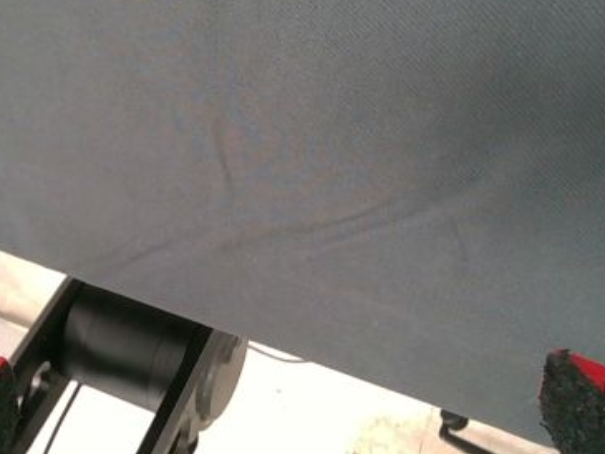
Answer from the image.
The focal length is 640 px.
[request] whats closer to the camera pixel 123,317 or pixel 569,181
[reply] pixel 569,181
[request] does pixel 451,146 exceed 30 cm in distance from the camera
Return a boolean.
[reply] False
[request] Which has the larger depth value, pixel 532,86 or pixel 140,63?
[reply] pixel 140,63
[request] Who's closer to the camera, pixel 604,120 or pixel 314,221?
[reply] pixel 604,120
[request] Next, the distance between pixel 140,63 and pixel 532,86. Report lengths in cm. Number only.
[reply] 11.5
